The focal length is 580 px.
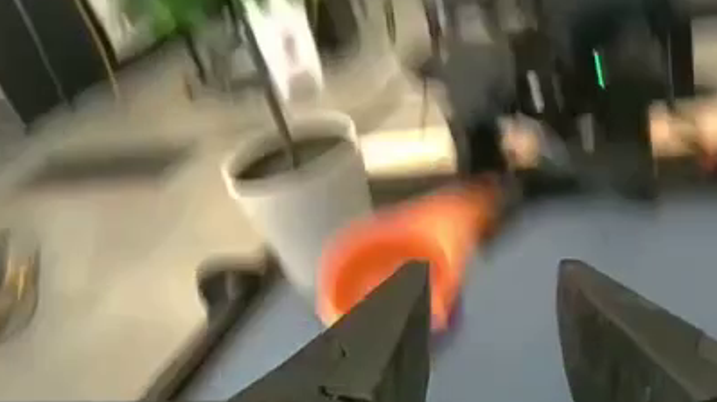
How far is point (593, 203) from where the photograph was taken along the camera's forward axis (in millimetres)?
560

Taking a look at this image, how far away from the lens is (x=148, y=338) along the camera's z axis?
2230 millimetres

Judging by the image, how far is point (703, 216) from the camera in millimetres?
487

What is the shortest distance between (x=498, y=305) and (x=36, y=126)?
17.212 ft

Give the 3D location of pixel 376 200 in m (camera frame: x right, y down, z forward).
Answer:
(0.023, -0.002, 0.687)

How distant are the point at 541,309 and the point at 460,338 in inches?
2.79

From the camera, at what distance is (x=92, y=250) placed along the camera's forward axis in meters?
3.01

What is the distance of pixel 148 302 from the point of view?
2.44 m

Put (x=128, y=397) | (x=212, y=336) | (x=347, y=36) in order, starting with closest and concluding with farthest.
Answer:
(x=212, y=336), (x=128, y=397), (x=347, y=36)

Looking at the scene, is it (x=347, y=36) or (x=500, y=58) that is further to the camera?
(x=347, y=36)

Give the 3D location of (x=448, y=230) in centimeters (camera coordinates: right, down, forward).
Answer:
(5.6, 1.8, 35.4)

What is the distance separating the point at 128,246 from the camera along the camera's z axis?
9.582 feet

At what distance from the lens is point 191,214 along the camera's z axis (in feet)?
9.78

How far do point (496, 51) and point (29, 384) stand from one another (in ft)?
7.81

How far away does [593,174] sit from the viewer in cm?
32.5

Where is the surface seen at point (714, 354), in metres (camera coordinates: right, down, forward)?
(0.042, 0.018, 0.064)

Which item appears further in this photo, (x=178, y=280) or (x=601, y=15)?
(x=178, y=280)

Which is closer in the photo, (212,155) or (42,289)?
(42,289)

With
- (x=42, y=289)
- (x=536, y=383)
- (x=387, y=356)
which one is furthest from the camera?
(x=42, y=289)

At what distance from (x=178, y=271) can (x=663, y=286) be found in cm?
234.5

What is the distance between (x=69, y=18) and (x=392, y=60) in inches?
112.93

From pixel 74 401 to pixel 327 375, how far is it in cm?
228.9

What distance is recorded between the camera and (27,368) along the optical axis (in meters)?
2.31
